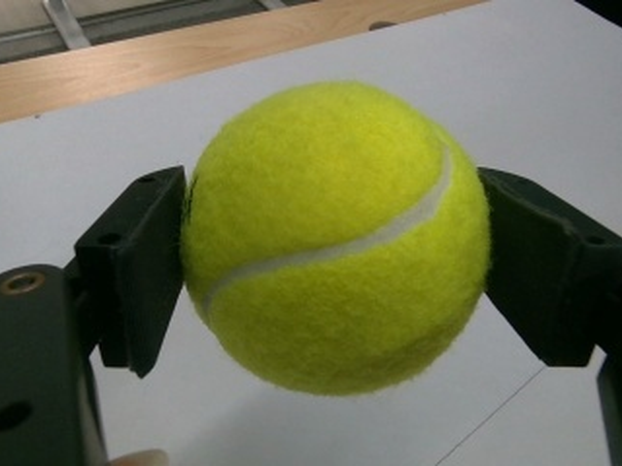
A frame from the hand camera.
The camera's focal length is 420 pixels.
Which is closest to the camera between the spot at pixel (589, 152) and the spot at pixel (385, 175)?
the spot at pixel (385, 175)
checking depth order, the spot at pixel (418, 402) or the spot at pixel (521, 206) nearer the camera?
the spot at pixel (521, 206)
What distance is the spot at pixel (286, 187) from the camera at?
around 6.2 centimeters
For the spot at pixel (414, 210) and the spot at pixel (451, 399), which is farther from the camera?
the spot at pixel (451, 399)
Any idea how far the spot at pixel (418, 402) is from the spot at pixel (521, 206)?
around 14.3 centimeters
